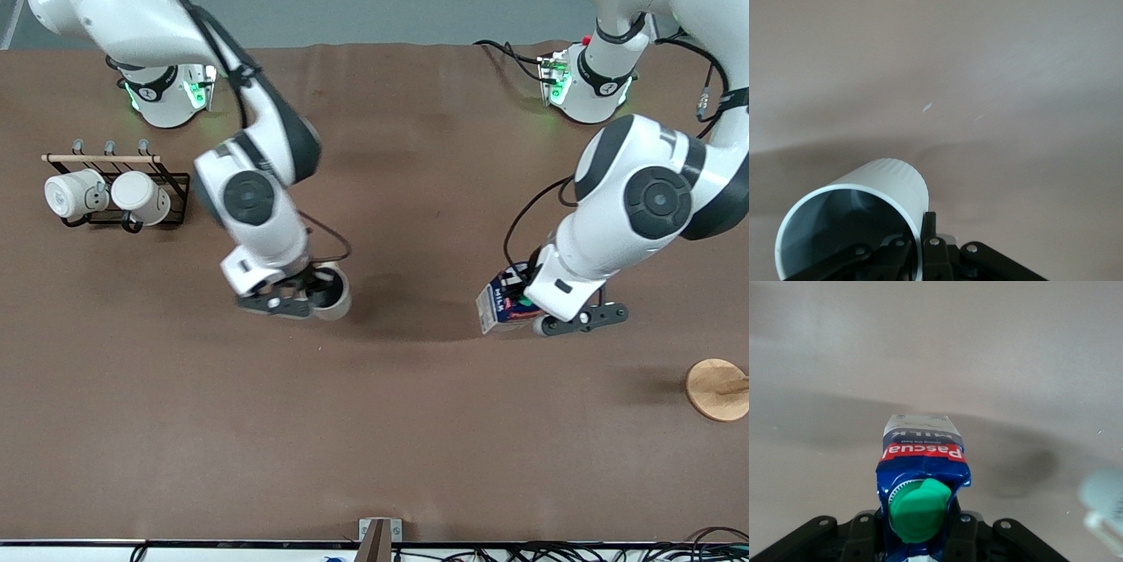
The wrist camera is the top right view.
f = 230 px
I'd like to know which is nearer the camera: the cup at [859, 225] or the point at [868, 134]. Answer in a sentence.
Comparing the cup at [859, 225] with the point at [868, 134], the nearer to the camera is the cup at [859, 225].
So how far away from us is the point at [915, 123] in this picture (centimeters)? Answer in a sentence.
In camera coordinates, the point at [915, 123] has a depth of 28.8cm.
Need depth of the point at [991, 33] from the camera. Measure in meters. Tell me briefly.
The camera is separated from the point at [991, 33] by 0.268m.
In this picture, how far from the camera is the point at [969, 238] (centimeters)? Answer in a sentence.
The distance between the lens and the point at [969, 238] is 30.9cm.
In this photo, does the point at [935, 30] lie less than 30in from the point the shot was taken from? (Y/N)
Y
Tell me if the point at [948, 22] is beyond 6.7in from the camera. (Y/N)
Y
